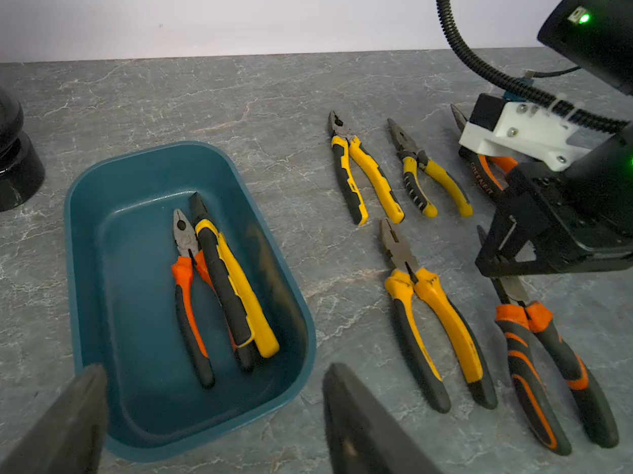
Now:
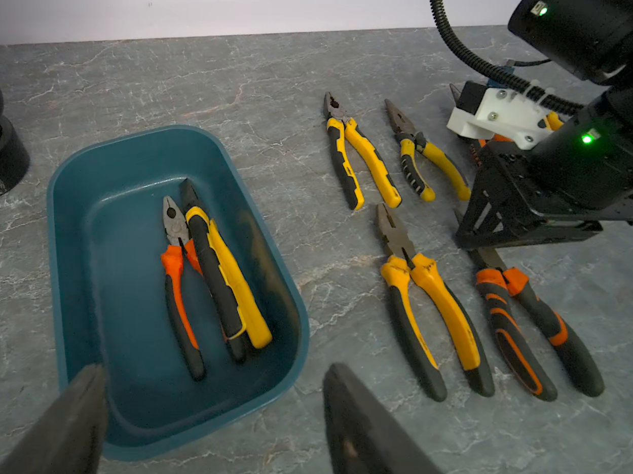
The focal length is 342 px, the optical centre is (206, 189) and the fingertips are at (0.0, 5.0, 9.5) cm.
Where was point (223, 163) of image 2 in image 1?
[232, 178]
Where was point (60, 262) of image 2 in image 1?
[76, 271]
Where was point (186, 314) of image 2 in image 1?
[196, 323]
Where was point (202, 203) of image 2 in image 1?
[211, 216]
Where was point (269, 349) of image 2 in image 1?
[276, 358]
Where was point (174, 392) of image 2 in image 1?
[184, 399]
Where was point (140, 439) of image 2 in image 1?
[150, 444]
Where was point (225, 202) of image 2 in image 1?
[233, 216]
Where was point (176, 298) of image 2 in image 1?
[185, 307]
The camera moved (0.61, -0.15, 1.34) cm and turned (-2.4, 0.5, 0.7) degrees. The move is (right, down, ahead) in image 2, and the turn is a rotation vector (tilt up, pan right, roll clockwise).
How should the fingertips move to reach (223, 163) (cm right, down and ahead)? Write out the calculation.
Match in image 1: (232, 178)
Lens distortion: small
Corrected for the turn = (232, 178) rotated by (2.4, -0.5, -0.7) degrees = (229, 163)
Shift in x = 229 − 223 = 6 px, too small to triangulate
Depth by eye ≈ 32.4 cm
Right of the camera ≈ 1.6 cm
Down from the camera ≈ -2.3 cm
From the fingertips = (right, down, depth) − fingertips = (1.6, -2.3, 32.4) − (0.0, 5.0, 9.5) = (1.6, -7.3, 22.9) cm
Between the fingers? no
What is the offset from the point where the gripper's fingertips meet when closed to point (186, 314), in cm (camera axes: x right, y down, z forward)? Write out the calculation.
Match in image 1: (196, 323)
Lens distortion: small
Corrected for the turn = (196, 323) rotated by (2.4, -0.5, -0.7) degrees = (195, 307)
Shift in x = 195 − 186 = 9 px, too small to triangulate
Depth by eye ≈ 28.5 cm
Right of the camera ≈ -1.7 cm
Down from the camera ≈ 9.8 cm
From the fingertips = (right, down, depth) − fingertips = (-1.7, 9.8, 28.5) − (0.0, 5.0, 9.5) = (-1.7, 4.8, 19.0) cm
Between the fingers? no
